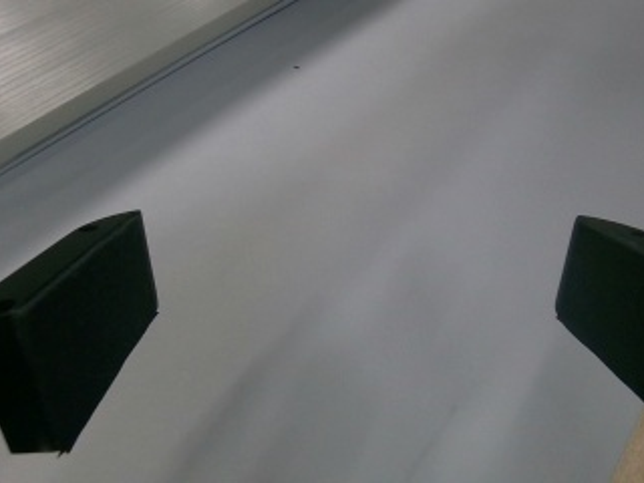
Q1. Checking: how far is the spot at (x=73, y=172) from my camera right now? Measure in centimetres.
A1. Around 18.5 cm.

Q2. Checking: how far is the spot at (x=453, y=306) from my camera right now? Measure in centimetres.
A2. Around 15.3 cm.

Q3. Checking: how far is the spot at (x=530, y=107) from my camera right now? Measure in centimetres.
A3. Around 21.2 cm.

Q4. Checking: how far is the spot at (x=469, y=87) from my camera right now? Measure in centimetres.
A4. Around 22.0 cm.

